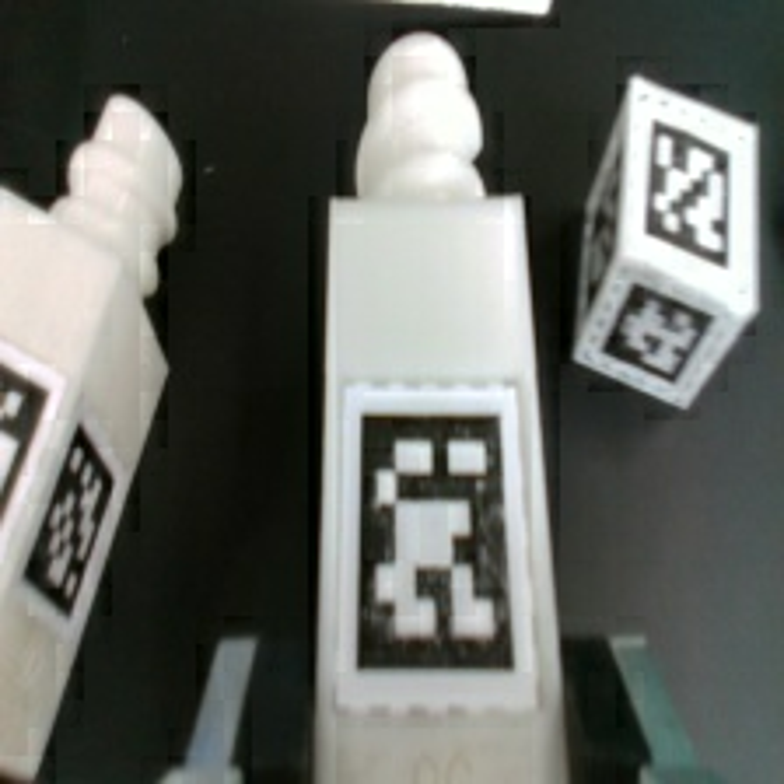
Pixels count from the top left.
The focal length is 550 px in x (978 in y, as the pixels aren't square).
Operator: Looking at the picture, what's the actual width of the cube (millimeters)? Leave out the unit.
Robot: 44
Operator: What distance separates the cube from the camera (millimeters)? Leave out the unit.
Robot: 127
